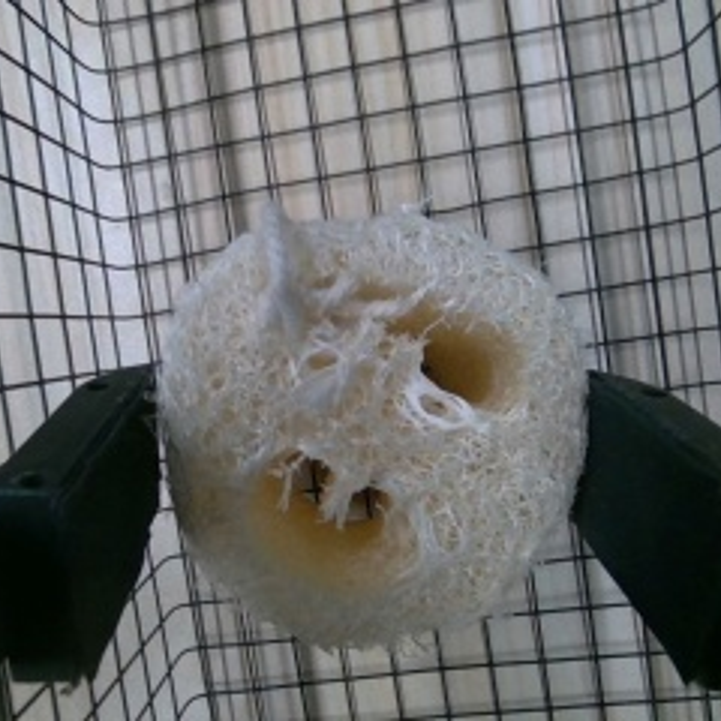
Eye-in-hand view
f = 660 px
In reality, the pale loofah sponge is 5.0 centimeters wide.
